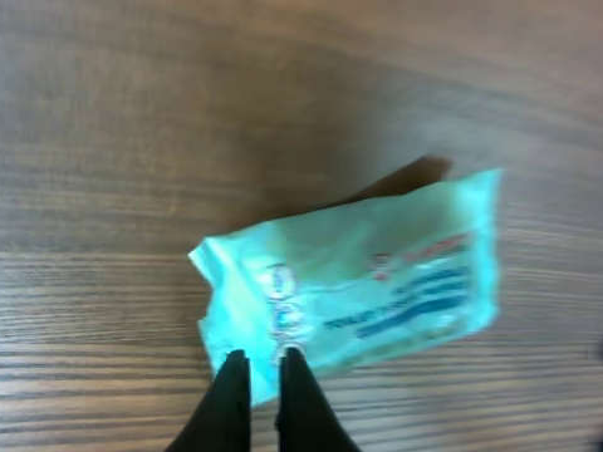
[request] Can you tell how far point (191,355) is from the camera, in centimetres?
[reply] 16.1 centimetres.
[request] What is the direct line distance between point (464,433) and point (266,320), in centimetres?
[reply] 17.2 centimetres.
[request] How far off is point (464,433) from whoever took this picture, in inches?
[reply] 9.6 inches.
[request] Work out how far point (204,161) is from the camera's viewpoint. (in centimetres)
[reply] 14.0 centimetres.
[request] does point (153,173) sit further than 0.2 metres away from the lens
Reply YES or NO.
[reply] NO.
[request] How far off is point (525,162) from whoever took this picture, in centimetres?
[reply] 19.7 centimetres.
